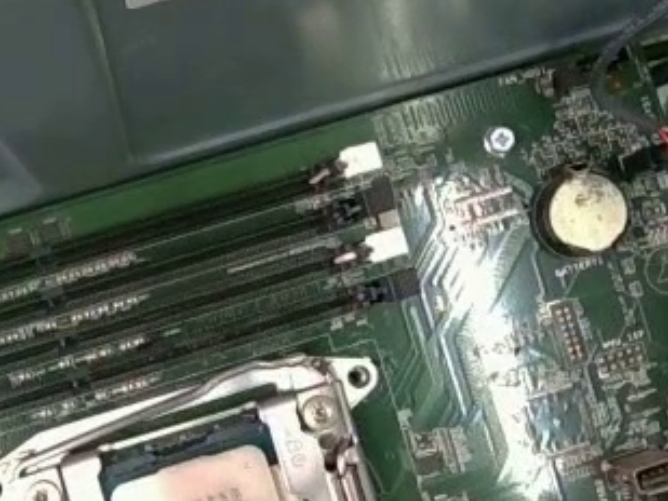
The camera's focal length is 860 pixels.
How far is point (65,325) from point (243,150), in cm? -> 6.1 centimetres.
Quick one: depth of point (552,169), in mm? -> 227 millimetres.
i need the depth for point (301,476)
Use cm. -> 20.3 centimetres.
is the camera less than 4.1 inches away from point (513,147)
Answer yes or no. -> No.
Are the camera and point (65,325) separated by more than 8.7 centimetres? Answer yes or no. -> Yes.
